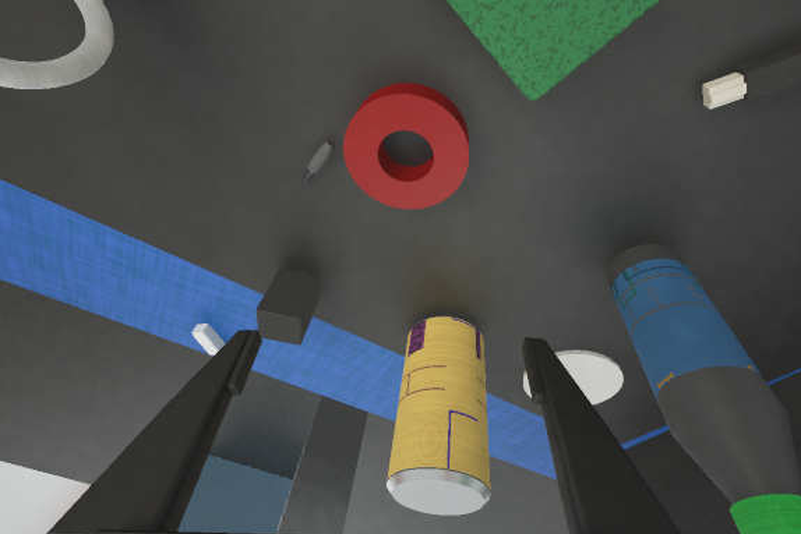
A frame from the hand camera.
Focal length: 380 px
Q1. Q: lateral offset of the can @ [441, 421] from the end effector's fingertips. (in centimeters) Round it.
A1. 2 centimeters right

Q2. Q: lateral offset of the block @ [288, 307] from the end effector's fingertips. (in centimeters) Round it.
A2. 9 centimeters left

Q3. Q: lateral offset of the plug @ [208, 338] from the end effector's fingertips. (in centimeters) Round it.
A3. 19 centimeters left

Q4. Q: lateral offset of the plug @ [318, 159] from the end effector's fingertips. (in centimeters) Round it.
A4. 6 centimeters left

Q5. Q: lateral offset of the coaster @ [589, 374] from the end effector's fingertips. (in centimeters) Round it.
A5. 16 centimeters right

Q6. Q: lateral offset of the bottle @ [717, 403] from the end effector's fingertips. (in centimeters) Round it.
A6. 14 centimeters right

